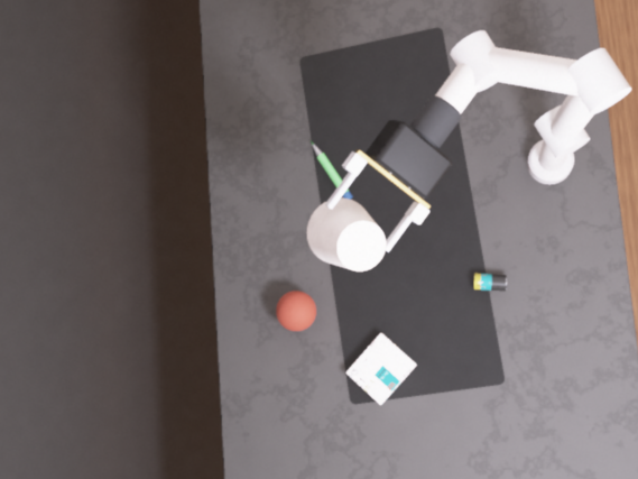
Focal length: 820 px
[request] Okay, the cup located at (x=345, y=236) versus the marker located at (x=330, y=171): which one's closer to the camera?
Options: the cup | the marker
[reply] the cup
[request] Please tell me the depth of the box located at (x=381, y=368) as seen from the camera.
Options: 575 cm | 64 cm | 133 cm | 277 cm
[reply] 133 cm
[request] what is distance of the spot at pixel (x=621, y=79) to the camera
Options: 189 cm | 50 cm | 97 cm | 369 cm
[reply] 97 cm
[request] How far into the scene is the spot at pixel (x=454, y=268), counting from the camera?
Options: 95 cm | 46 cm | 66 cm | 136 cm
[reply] 136 cm
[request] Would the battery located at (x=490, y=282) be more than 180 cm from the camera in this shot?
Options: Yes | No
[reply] No
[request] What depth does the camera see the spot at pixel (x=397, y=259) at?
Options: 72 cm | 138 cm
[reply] 138 cm
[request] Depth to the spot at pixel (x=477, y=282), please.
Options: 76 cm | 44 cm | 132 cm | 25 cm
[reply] 132 cm
